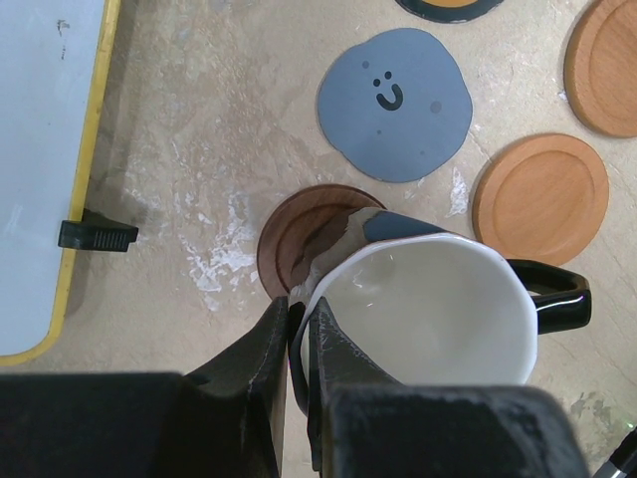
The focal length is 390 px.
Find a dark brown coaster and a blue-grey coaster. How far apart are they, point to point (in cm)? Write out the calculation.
Dark brown coaster: pixel (291, 233), depth ≈ 23.2 cm
Blue-grey coaster: pixel (394, 107), depth ≈ 22.2 cm
Gap in the image plane ≈ 9.4 cm
Depth gap = 23.2 − 22.2 = 1.0 cm
Total distance = √(gap in the image plane² + depth gap²) = √(9.4² + 1.0²) = 9.5 cm
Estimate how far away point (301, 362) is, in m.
0.120
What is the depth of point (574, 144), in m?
0.237
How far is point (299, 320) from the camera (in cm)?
12.5
